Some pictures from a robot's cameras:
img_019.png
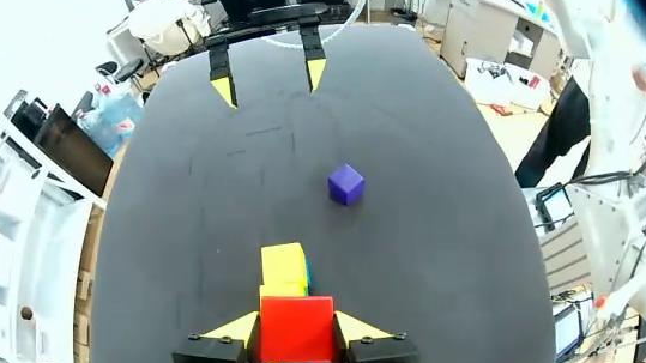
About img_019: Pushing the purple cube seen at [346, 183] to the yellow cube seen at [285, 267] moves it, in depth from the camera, closer
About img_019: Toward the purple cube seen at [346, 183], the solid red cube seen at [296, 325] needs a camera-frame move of 5.7 cm right, 8.7 cm up and 17.4 cm forward.
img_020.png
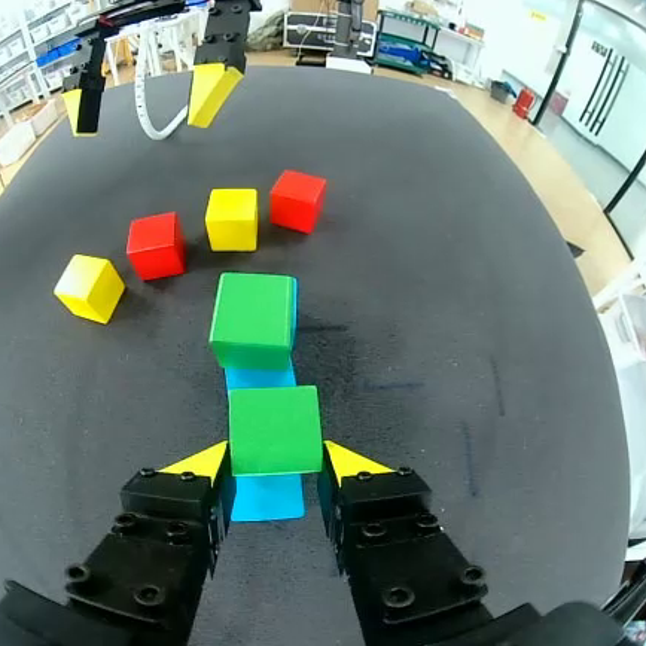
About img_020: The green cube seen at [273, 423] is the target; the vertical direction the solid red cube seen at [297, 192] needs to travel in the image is down.
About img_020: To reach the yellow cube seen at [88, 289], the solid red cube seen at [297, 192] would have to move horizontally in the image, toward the left.
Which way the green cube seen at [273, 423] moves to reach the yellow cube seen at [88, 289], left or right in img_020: left.
